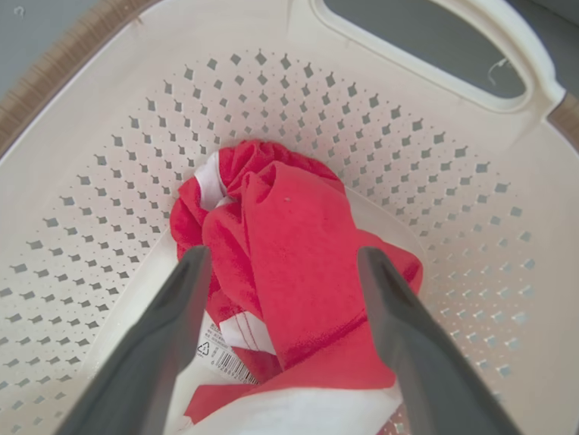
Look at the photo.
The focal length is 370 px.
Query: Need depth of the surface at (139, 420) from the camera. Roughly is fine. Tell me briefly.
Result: The surface at (139, 420) appears at a camera distance of 6 centimetres.
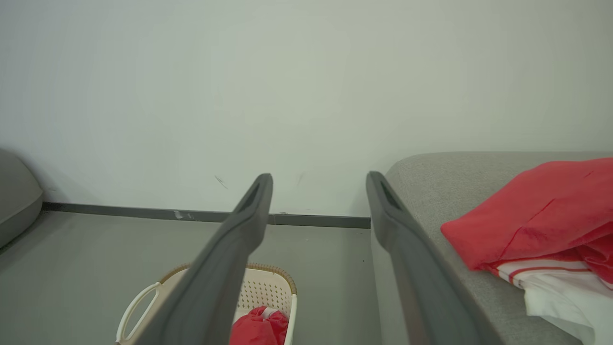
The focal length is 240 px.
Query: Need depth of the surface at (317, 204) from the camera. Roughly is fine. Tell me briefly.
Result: The surface at (317, 204) appears at a camera distance of 71 centimetres.
